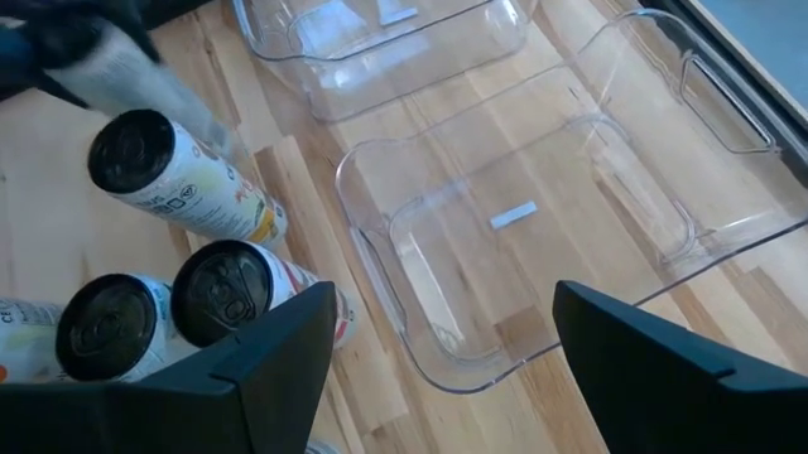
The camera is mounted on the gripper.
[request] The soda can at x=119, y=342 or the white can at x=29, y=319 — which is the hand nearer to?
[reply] the soda can
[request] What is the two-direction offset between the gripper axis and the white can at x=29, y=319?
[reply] left 9.2 inches, down 3.1 inches
